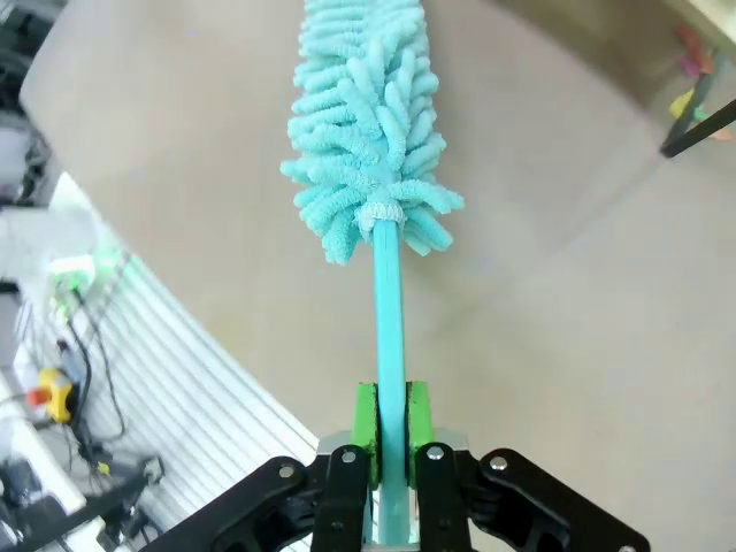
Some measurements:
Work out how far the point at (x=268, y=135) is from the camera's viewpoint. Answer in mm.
Maybe 368 mm.

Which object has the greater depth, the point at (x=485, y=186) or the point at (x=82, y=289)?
The farther one is the point at (x=82, y=289).

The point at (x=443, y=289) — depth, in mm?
I'd estimate 323 mm.

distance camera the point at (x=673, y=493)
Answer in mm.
I'd say 259 mm.

